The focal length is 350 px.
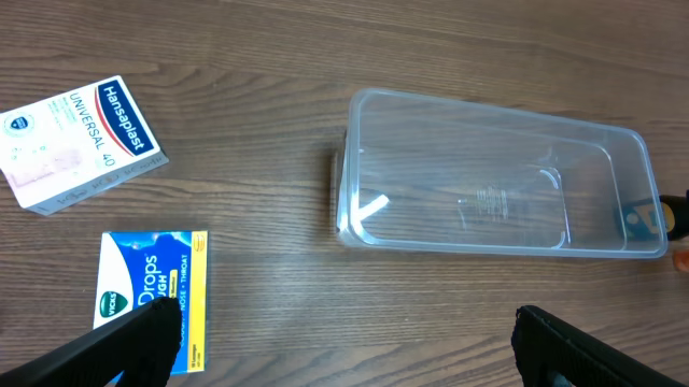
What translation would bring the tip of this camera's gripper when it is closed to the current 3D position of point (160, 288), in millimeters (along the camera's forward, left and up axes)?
(183, 147, -42)

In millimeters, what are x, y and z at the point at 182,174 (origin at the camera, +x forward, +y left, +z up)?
(331, 155, 19)

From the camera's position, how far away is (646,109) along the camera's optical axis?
52.4cm

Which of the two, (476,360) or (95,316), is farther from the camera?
(476,360)

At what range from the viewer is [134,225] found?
31.0 centimetres

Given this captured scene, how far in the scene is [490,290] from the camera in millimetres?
382

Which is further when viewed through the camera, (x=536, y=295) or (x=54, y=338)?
(x=536, y=295)

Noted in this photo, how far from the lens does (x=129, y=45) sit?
0.35 meters

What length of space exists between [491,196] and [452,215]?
0.06 metres

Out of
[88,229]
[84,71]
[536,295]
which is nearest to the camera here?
[88,229]

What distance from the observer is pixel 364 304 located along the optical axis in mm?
344

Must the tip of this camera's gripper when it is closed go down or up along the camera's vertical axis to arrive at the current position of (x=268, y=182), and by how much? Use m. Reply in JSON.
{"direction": "up", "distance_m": 0.046}

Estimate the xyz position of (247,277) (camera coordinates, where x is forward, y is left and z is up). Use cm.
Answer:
(32.3, 9.1, -7.7)

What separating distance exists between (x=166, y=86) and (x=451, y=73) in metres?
0.33

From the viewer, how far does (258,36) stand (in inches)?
15.31

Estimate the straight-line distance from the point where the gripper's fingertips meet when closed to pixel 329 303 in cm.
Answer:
25.1

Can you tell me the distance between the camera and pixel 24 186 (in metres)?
0.27

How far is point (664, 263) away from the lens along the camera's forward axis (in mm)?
455

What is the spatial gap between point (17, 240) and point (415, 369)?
367mm

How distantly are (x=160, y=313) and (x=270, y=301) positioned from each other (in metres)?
0.25

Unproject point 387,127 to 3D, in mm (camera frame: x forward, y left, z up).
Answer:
(348, -41, 67)

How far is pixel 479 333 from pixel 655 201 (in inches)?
8.53

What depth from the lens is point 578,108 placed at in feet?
1.60

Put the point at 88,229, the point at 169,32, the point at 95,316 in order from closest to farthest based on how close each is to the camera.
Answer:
1. the point at 95,316
2. the point at 88,229
3. the point at 169,32

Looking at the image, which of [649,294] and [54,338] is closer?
[54,338]

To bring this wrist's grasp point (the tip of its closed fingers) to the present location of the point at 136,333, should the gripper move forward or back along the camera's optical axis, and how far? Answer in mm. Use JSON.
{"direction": "back", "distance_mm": 19}

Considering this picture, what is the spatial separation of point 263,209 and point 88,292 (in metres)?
0.16
